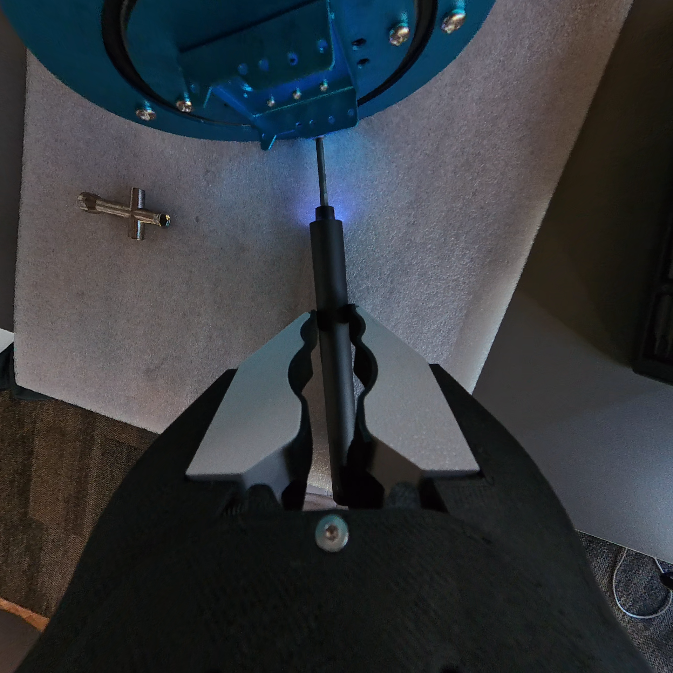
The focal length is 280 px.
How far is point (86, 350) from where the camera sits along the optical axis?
17.7 cm

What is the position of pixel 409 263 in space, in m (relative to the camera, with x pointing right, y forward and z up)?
(0.038, 0.147, 0.038)

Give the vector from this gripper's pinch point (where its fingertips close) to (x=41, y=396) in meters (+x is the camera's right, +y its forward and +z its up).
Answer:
(-0.371, 0.204, -0.089)

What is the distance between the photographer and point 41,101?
153mm

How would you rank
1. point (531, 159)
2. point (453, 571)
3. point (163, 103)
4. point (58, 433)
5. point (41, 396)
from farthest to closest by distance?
point (58, 433), point (41, 396), point (531, 159), point (163, 103), point (453, 571)

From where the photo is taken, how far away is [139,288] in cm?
16.6

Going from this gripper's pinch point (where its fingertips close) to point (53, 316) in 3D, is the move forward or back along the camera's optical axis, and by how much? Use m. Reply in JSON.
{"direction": "forward", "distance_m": 0.023}

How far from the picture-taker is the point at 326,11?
0.064 meters

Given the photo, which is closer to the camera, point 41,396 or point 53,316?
point 53,316

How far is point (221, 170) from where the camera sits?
0.149 meters

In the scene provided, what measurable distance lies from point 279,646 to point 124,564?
1.23 inches

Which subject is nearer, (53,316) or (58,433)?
(53,316)

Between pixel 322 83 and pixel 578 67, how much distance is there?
122mm

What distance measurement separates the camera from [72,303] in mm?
173

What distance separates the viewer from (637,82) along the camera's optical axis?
12.6 centimetres

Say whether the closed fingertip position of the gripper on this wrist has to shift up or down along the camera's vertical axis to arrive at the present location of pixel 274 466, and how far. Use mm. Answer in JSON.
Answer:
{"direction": "down", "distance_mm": 44}

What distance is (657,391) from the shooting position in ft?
0.486

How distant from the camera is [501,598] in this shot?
0.043 m

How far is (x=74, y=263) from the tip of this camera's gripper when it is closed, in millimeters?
158

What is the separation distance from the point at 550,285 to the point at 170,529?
0.590 ft

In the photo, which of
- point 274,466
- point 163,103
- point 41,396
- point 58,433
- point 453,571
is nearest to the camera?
point 453,571

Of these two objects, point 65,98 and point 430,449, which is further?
point 65,98

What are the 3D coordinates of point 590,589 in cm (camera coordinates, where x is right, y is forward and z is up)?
(4.2, 4.7, -4.2)

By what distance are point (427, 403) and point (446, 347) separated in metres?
0.081

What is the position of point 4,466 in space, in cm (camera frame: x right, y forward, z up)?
(-130.4, 111.0, -51.1)

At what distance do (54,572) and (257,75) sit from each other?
192.4 cm

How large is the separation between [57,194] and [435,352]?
232 millimetres
